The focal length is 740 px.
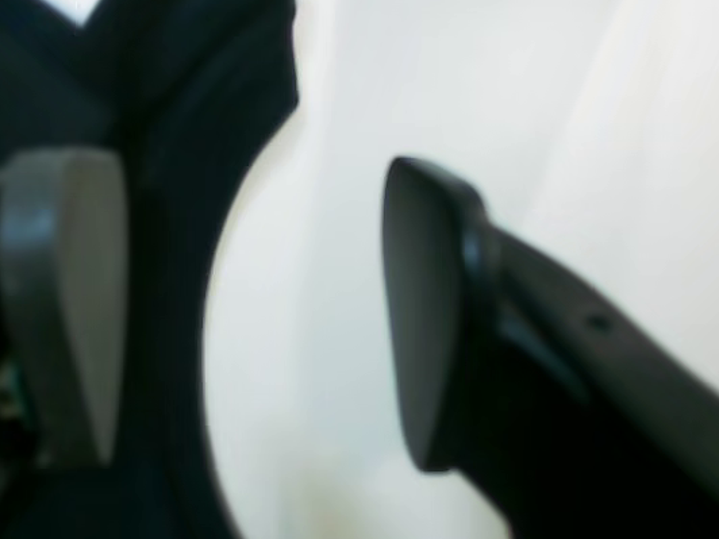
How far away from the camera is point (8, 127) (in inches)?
7.22

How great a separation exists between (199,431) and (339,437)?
47mm

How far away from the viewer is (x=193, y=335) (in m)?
0.210

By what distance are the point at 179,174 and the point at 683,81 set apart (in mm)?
221

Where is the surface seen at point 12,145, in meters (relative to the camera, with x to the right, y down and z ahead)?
(-0.091, -0.033, 0.184)

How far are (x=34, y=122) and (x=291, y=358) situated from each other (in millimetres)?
101

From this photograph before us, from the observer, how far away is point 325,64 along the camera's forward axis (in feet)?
0.767

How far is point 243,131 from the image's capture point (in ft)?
0.715

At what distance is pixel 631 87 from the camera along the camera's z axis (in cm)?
30.7

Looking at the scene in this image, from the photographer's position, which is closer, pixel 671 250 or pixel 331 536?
pixel 331 536

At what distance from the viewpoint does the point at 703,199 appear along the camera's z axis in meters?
0.328

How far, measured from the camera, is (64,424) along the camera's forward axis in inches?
3.42

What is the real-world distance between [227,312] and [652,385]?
15.8 cm

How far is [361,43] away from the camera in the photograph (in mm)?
241

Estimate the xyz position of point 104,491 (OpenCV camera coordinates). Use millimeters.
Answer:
(-71, 62, 198)

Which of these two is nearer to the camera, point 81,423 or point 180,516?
point 81,423

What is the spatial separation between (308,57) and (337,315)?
3.20 inches

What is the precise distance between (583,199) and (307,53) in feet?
0.404

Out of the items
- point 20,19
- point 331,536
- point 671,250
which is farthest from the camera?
point 671,250

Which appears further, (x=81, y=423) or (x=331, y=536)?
(x=331, y=536)

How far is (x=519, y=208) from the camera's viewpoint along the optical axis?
0.904 feet

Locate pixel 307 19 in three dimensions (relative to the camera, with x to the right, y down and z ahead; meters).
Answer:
(-0.017, -0.078, 0.230)

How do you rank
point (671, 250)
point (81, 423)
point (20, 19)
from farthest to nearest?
point (671, 250) → point (20, 19) → point (81, 423)
